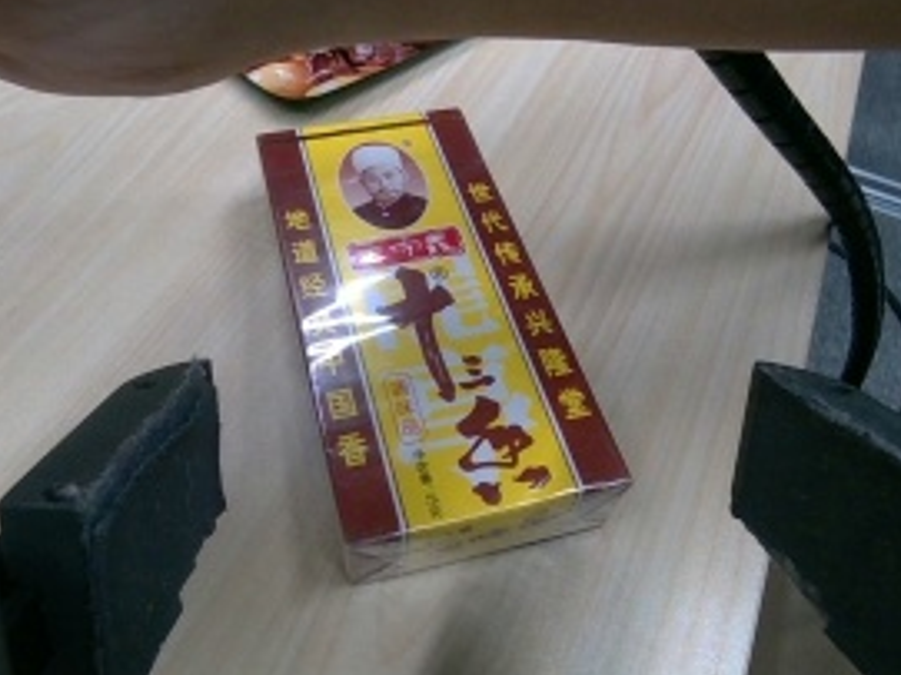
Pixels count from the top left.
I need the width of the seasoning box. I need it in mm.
56
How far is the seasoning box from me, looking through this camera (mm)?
142
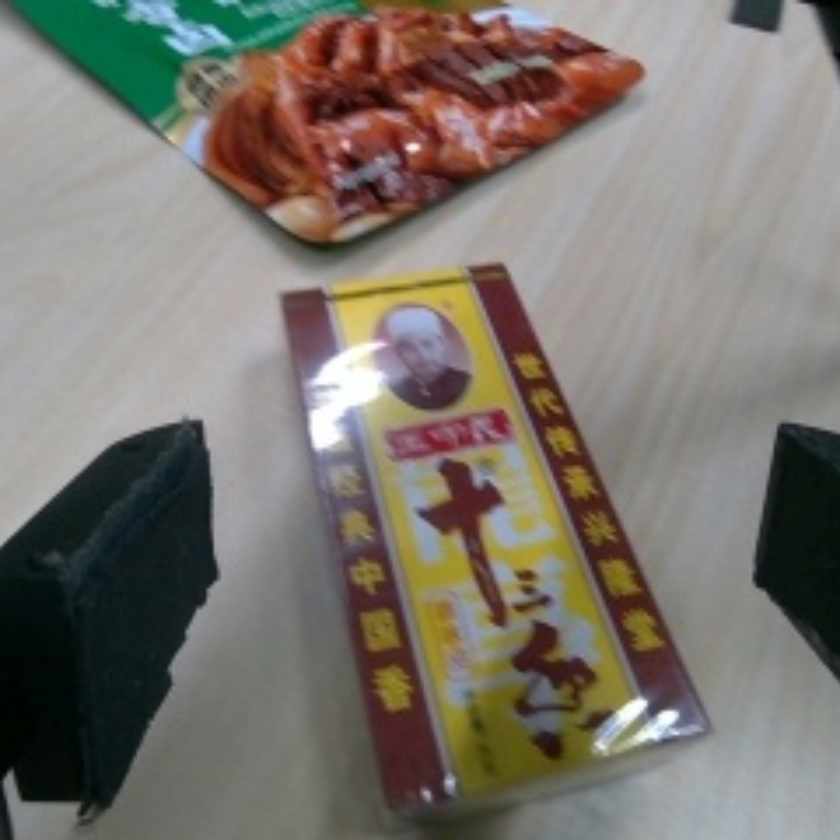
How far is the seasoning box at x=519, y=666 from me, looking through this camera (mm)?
135
